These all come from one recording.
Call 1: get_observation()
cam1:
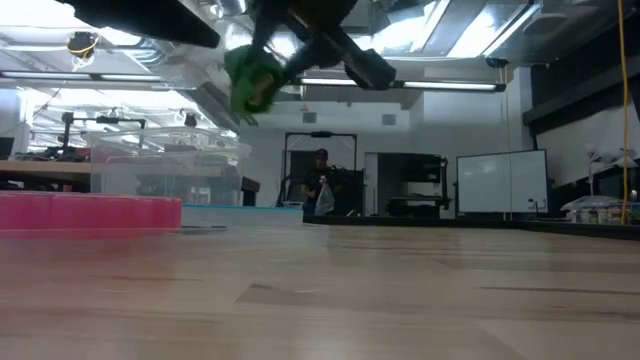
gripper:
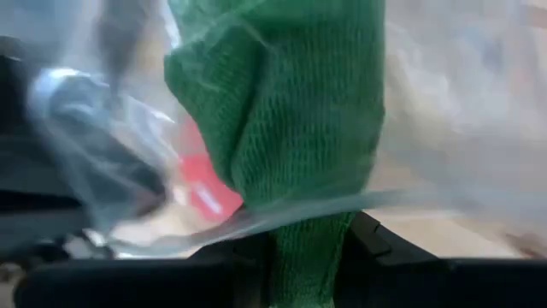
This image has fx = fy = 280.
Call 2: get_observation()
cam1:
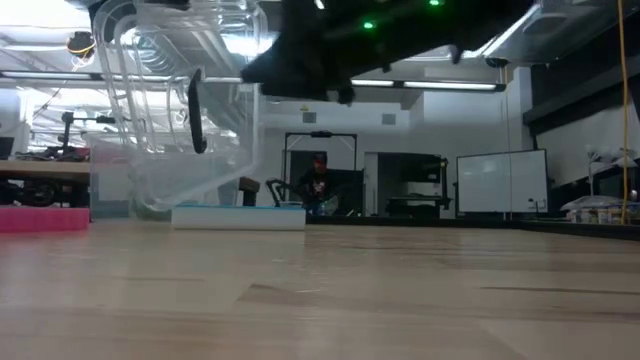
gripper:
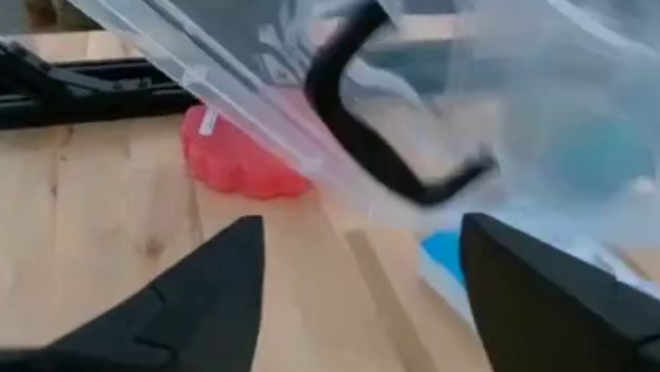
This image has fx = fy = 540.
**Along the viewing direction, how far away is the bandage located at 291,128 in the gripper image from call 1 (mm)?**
about 68 millimeters

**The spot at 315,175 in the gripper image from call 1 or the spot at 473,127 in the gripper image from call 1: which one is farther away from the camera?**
the spot at 473,127 in the gripper image from call 1

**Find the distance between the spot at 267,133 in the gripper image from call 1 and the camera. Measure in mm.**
about 69 millimeters

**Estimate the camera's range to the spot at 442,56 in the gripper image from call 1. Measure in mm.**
about 195 millimeters

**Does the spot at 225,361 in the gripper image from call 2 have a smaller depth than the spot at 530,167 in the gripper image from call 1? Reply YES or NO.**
YES

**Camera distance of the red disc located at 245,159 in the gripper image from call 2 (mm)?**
about 374 millimeters

